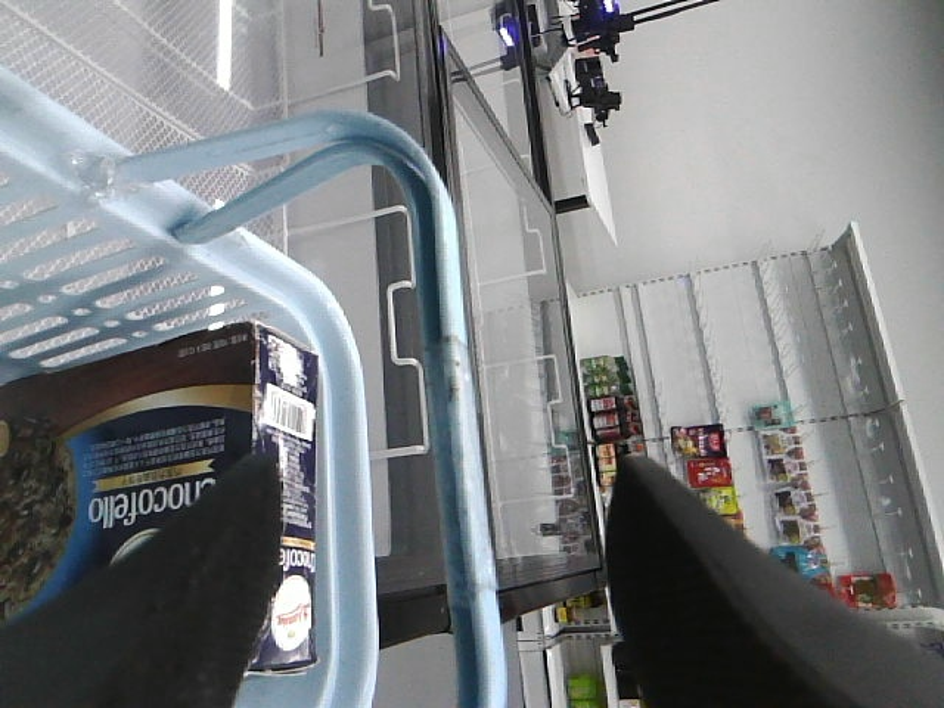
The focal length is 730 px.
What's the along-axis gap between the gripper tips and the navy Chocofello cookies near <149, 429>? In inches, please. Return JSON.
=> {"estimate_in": 5.7}
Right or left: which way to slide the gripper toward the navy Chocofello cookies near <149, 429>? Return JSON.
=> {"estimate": "left"}
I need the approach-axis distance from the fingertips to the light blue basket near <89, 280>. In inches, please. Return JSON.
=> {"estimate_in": 6.5}
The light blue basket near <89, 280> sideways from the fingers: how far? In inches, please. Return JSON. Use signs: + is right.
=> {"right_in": -5.3}
